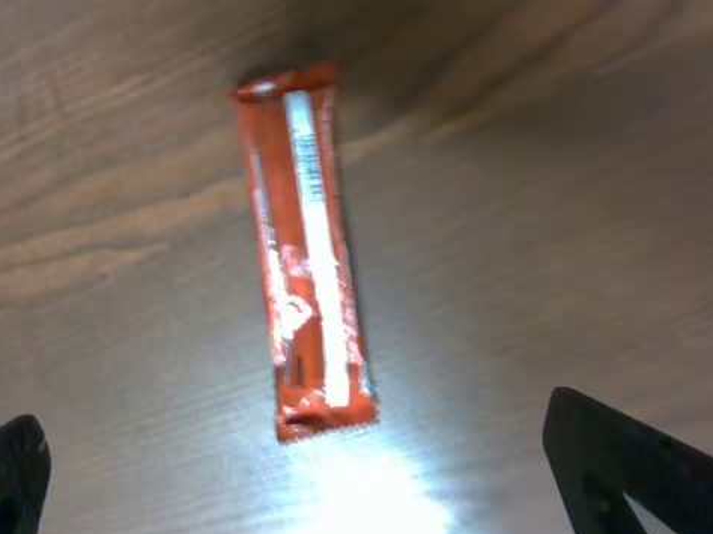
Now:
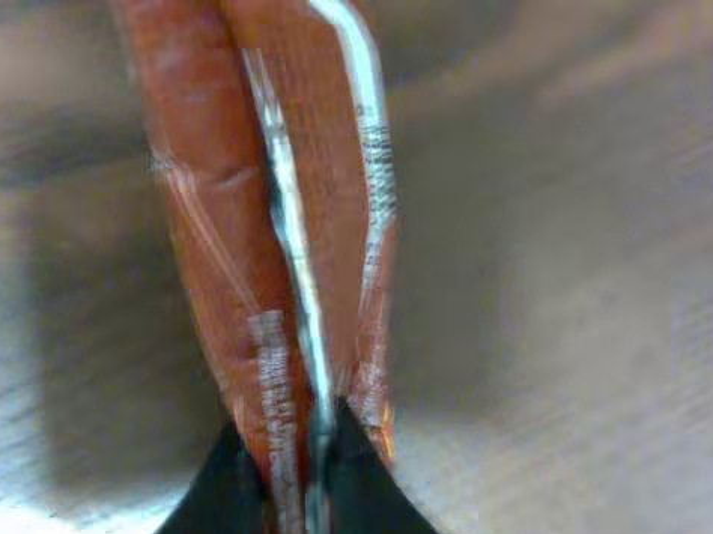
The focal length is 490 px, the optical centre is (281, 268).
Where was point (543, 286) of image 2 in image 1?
[430, 223]
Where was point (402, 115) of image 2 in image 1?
[364, 151]
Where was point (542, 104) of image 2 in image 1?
[427, 144]
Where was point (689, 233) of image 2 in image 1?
[506, 201]
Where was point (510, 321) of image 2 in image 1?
[414, 238]
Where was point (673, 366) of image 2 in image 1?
[501, 264]
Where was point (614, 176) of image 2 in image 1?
[465, 175]
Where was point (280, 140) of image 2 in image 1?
[303, 164]
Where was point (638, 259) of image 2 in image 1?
[479, 212]
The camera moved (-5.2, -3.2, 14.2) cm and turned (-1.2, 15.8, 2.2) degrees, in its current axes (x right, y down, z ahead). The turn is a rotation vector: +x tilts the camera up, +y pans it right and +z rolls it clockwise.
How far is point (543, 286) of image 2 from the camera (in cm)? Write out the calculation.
Match in image 1: (430, 223)
Lens distortion: small
Without the rotation = (430, 223) rotated by (1.2, -15.8, -2.2) degrees = (289, 212)
Disparity in x = 289 - 543 = -254 px
Pixels from centre = 289 - 281 = 8 px
Depth = (focal length * move right - pixels from centre * move ahead) / disparity = (490 * (-5.2) - 8 * 14.2) / (-254) = (-2548 - 113.6) / (-254) = -2661.6 / (-254) = 10.5 cm
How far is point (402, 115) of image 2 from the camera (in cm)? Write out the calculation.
Match in image 1: (364, 151)
Lens distortion: small
Without the rotation = (364, 151) rotated by (1.2, -15.8, -2.2) degrees = (223, 140)
Disparity in x = 223 - 402 = -179 px
Pixels from centre = 223 - 281 = -58 px
Depth = (focal length * move right - pixels from centre * move ahead) / disparity = (490 * (-5.2) - (-58) * 14.2) / (-179) = (-2548 - (-823.6)) / (-179) = -1724.4 / (-179) = 9.6 cm
